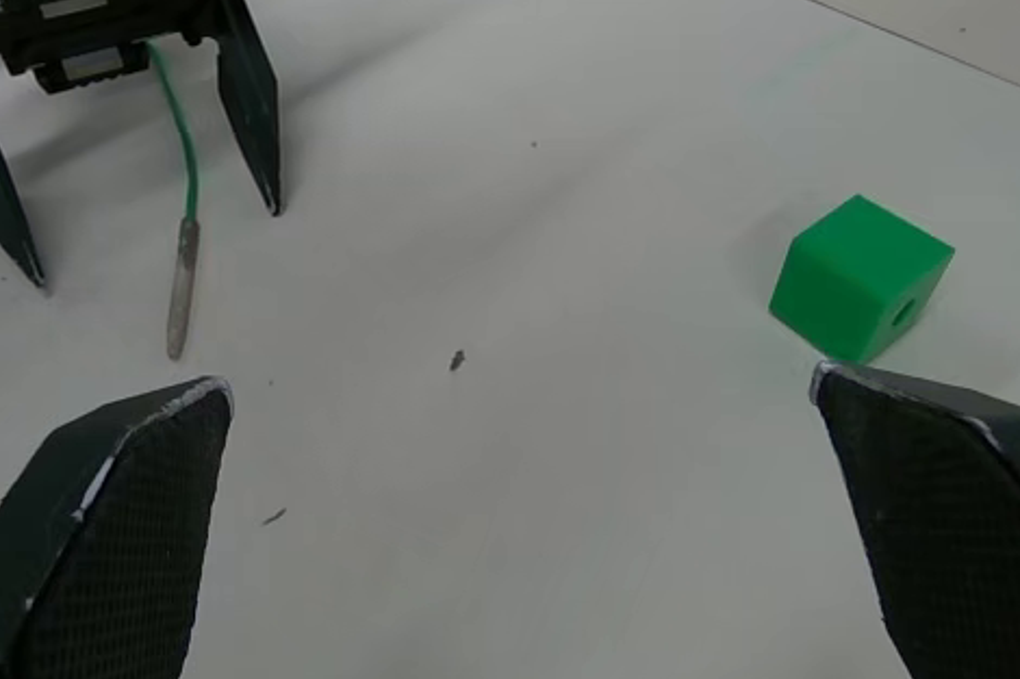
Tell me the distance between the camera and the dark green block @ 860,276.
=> Approx. 21.5 cm
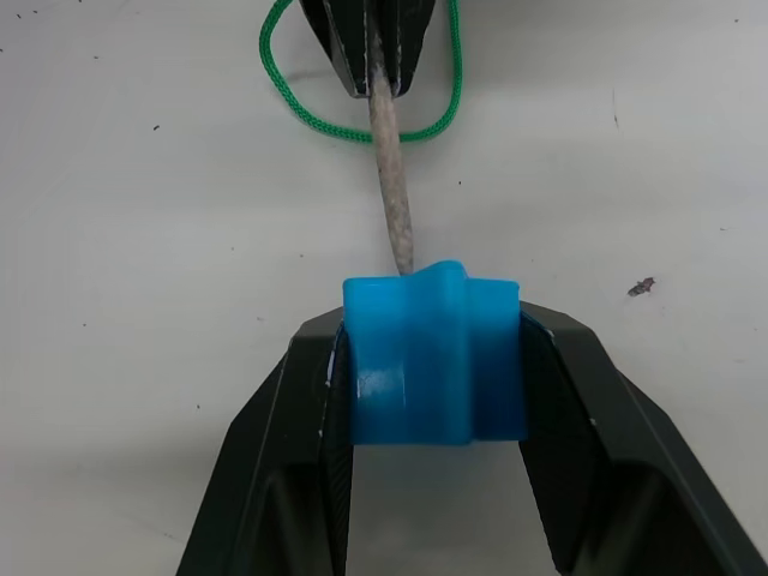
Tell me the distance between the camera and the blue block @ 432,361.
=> Approx. 7.6 cm
